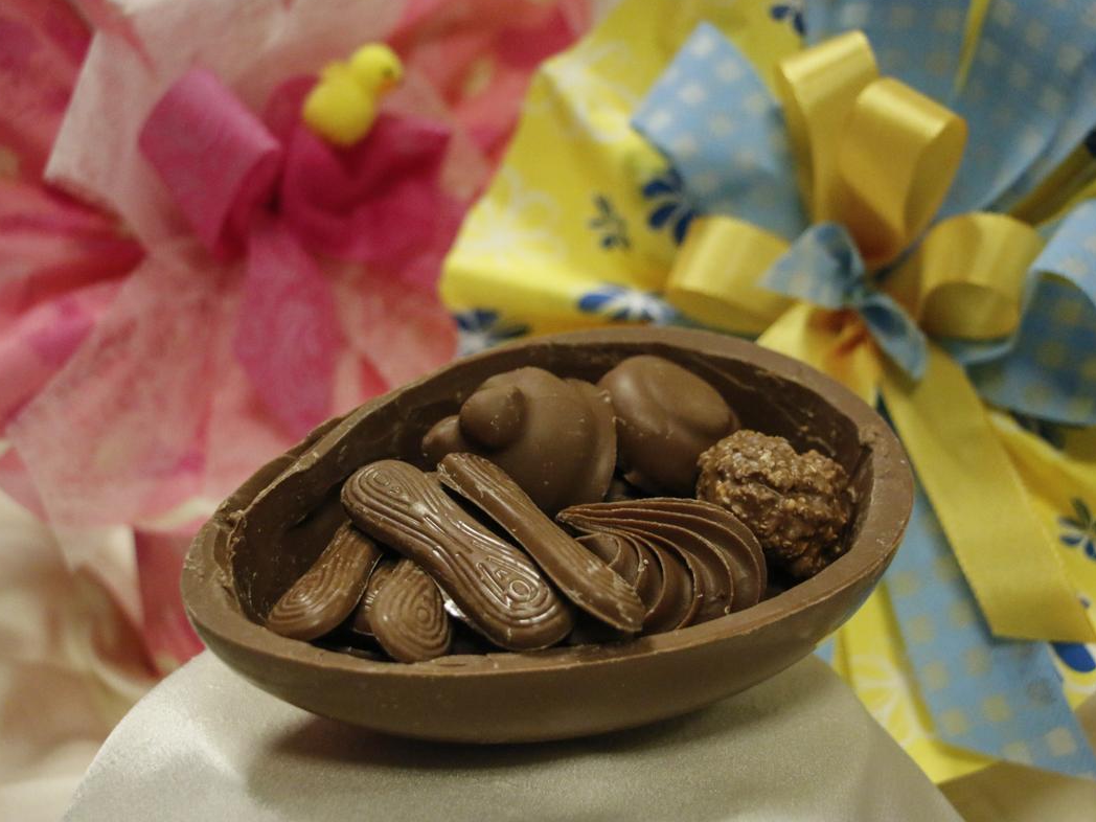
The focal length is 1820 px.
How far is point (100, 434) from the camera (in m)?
0.535
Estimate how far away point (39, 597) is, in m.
0.511
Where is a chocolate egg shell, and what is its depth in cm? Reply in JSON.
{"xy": [548, 675], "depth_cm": 36.9}
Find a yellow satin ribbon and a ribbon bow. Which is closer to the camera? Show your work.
Yellow satin ribbon: pixel (942, 288), depth ≈ 50.3 cm
Ribbon bow: pixel (294, 222), depth ≈ 57.5 cm
Compare the depths: 50.3 < 57.5
Closer to the camera: yellow satin ribbon
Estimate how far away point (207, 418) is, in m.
0.556
